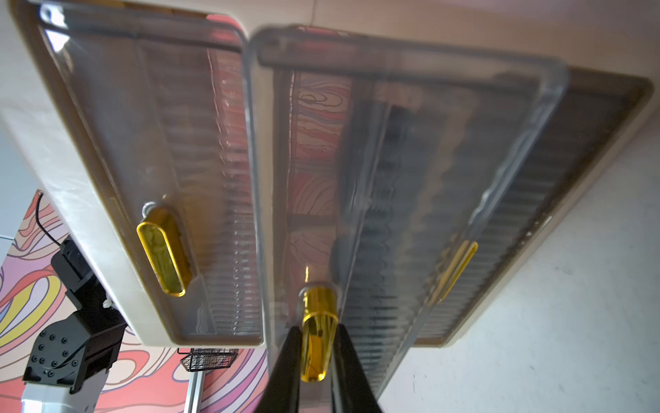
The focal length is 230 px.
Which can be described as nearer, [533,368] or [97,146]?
[97,146]

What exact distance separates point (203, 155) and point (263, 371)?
68.7 cm

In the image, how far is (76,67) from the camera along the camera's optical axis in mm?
70

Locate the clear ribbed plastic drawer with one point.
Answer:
[411,143]

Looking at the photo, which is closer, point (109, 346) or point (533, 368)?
point (533, 368)

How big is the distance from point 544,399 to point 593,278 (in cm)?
7.3

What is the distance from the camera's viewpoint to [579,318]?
0.392 feet

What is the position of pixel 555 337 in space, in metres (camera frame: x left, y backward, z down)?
(-0.133, -0.129, 0.069)

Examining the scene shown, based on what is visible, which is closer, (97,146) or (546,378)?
(97,146)

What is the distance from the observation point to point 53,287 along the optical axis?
2.020 ft

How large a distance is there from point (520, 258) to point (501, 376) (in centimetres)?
8.9

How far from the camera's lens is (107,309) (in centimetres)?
30.0

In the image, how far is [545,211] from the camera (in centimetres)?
11.1

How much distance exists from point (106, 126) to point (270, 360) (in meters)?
0.128

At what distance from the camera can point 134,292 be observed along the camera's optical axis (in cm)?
13.3

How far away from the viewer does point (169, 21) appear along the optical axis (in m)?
0.065

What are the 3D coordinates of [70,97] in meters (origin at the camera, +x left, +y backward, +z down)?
(0.080, -0.074, -0.032)

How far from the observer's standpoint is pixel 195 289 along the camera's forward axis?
0.135m
